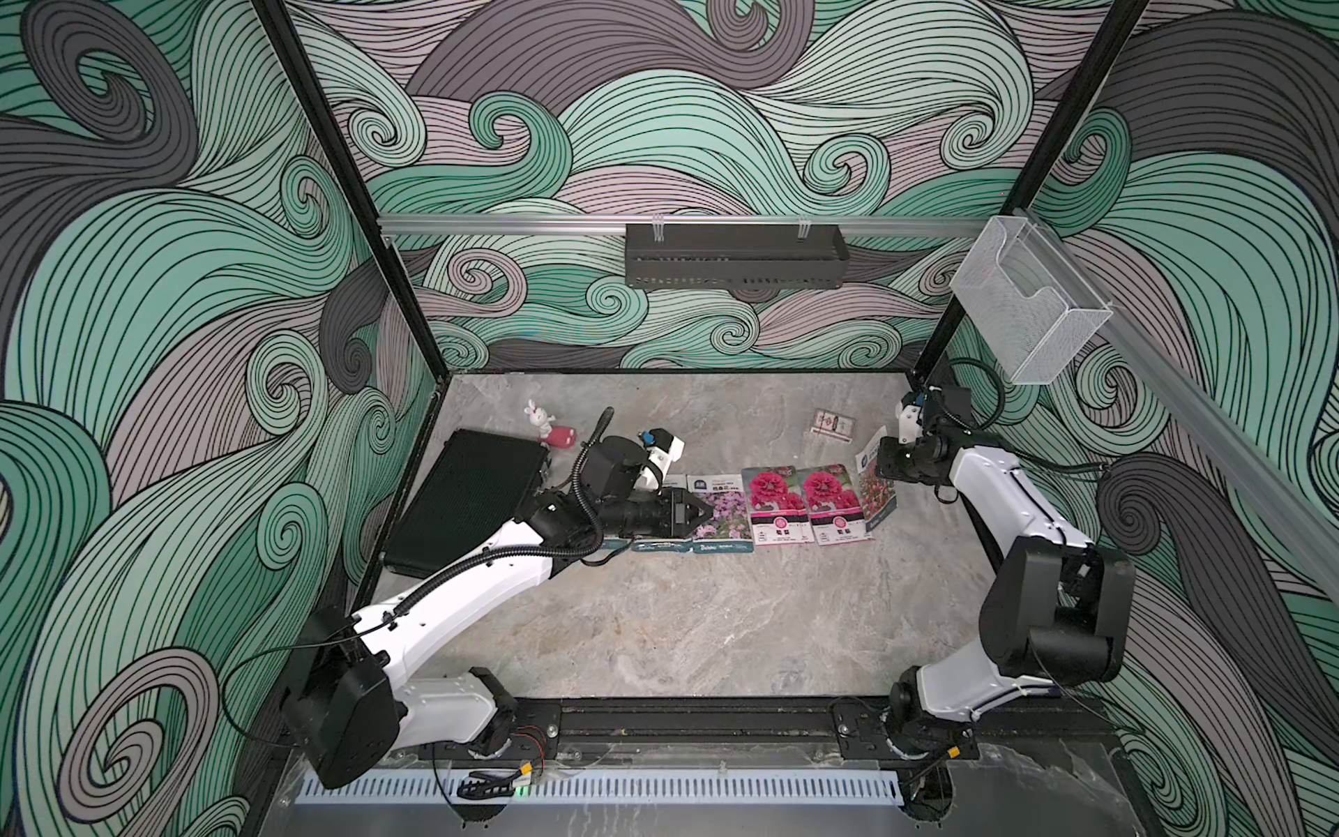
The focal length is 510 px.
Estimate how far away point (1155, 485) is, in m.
0.695
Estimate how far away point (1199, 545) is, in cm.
64.0
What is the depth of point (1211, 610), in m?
0.625
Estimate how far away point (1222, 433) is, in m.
0.585
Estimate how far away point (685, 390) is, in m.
1.209
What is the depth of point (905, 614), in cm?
86.0
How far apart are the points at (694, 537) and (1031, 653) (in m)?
0.560
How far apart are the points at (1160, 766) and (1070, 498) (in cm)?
37.1
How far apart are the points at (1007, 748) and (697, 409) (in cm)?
77.5
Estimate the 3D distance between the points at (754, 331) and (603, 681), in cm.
80.3
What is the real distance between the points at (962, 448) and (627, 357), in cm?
79.6
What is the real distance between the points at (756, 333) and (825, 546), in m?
0.516
